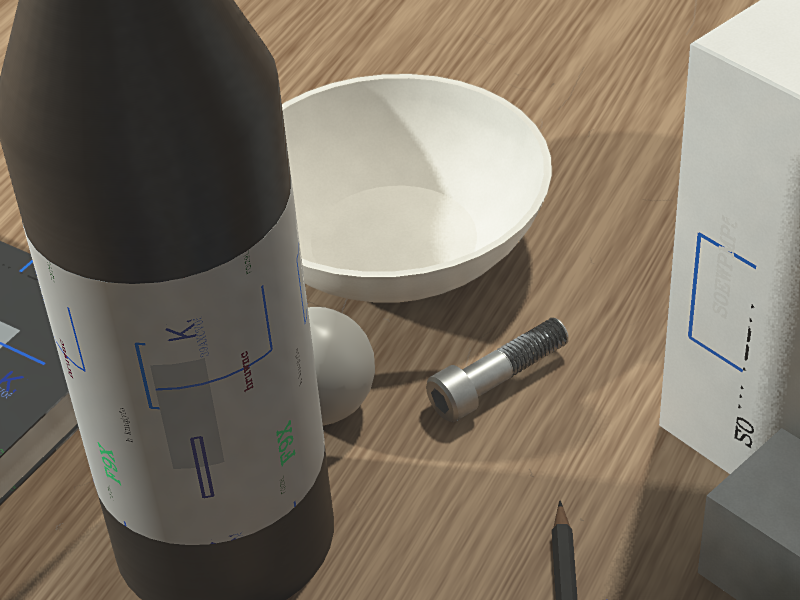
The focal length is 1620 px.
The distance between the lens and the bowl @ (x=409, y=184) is sixty-nine centimetres.
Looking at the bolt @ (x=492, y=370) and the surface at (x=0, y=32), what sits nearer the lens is the bolt @ (x=492, y=370).
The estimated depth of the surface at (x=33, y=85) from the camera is forty-one centimetres.
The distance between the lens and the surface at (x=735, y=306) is fifty-two centimetres.
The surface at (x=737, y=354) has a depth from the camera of fifty-three centimetres.
